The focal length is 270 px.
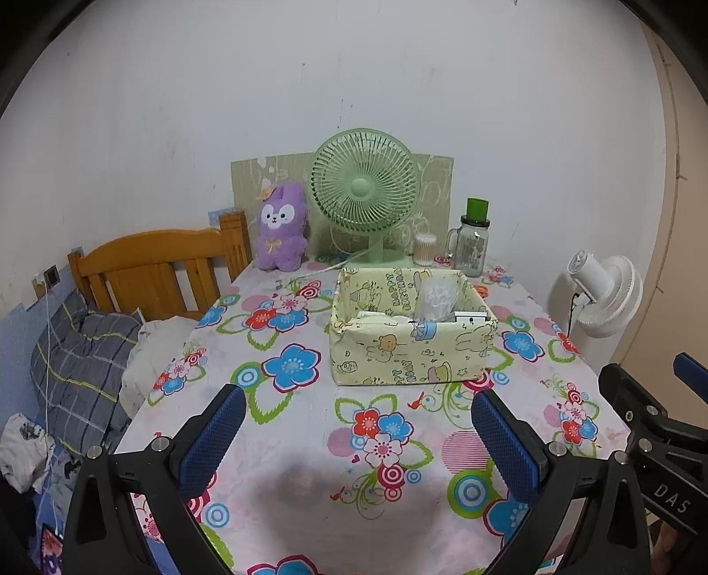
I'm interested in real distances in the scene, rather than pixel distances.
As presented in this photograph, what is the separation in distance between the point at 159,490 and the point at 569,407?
42.7 cm

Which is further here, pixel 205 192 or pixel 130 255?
pixel 130 255

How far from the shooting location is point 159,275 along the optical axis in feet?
2.432

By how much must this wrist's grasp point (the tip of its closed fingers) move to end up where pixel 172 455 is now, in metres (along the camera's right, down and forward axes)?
(-0.055, 0.009, -0.071)

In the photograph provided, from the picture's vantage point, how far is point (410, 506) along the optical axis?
0.203m

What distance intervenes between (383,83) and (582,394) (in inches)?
30.39

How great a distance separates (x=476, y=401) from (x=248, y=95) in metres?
0.797

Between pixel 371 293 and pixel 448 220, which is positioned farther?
pixel 448 220

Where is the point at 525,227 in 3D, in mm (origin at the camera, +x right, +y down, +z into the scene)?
(511, -251, 686)

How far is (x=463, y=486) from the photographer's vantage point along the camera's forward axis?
0.704 feet

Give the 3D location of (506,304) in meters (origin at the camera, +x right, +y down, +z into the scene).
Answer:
(0.314, -0.012, 0.512)

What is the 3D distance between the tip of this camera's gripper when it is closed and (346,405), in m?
0.202

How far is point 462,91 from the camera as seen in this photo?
0.497 metres

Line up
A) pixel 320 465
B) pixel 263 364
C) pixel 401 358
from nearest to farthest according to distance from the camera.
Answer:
pixel 320 465 → pixel 401 358 → pixel 263 364

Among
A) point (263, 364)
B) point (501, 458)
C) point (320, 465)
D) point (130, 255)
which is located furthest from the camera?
point (130, 255)

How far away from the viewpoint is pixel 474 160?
0.601 m

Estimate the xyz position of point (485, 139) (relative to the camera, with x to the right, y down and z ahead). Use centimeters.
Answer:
(34.5, -45.4, 56.6)

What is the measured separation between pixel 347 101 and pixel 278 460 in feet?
2.413

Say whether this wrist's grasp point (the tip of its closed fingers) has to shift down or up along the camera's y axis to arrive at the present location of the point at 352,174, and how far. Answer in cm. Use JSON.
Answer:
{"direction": "up", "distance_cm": 27.7}

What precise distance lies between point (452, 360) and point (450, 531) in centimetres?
19.8

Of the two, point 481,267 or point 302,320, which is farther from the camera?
point 481,267

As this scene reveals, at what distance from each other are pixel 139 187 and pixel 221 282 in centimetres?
45.7

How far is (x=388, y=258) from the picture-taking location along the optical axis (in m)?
0.656

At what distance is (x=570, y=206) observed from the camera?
2.076 feet

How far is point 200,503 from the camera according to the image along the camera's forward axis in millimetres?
188

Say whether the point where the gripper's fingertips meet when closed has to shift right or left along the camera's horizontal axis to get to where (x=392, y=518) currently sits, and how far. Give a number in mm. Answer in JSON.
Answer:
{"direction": "right", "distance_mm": 33}

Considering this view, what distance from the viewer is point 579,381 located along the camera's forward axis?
1.023 ft
